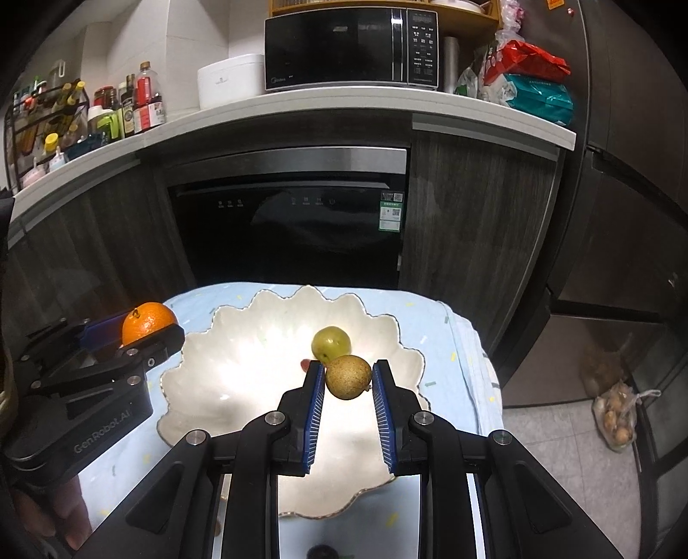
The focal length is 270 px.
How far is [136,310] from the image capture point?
0.137 metres

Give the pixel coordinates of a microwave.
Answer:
[351, 50]

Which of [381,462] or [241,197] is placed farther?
[241,197]

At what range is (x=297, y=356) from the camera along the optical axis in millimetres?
339

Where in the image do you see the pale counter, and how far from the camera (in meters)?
(301, 108), 0.374 meters

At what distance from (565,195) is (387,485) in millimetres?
595

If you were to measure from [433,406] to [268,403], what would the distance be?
19.4 centimetres

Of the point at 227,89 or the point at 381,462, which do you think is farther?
the point at 227,89

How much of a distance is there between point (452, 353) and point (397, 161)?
1.147 feet

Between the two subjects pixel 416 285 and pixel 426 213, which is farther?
pixel 416 285

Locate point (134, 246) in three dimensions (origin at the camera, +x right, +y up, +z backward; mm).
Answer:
(-535, 126, -497)

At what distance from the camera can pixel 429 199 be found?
48.2 cm

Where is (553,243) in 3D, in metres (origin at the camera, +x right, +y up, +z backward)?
(0.451, 0.116, -0.443)

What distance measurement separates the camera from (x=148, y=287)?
22.15 inches

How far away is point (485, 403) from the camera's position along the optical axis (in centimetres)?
27.3

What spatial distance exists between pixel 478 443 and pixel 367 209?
19.72 inches

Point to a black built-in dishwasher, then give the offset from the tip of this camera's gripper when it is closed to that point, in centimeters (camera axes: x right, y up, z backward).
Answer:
(293, 232), offset (-12.4, 17.9, -44.7)

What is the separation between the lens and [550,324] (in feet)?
1.532

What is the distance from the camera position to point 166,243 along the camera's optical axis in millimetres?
615

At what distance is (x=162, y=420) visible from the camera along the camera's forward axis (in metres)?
0.196
